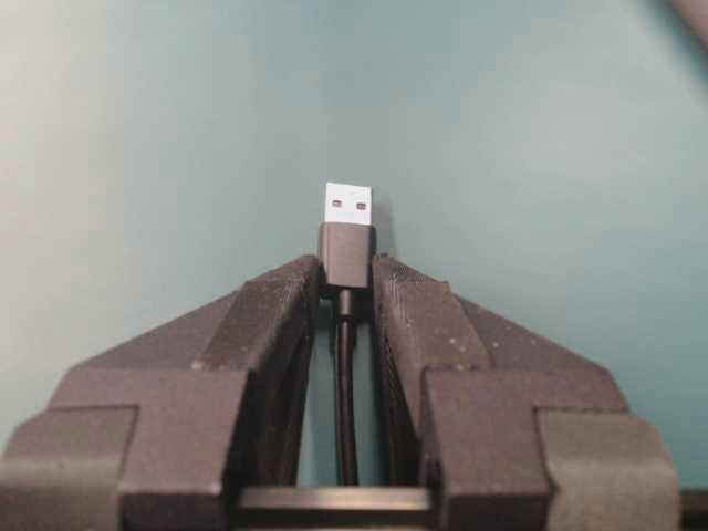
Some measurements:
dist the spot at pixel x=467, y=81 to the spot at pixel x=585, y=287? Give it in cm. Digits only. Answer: 5.5
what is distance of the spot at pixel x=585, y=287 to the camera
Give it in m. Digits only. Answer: 0.139
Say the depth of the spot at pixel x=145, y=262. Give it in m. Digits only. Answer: 0.152
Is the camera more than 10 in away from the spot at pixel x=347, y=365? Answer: No
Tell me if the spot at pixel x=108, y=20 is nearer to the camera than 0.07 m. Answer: No
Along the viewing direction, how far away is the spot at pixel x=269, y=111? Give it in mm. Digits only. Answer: 162
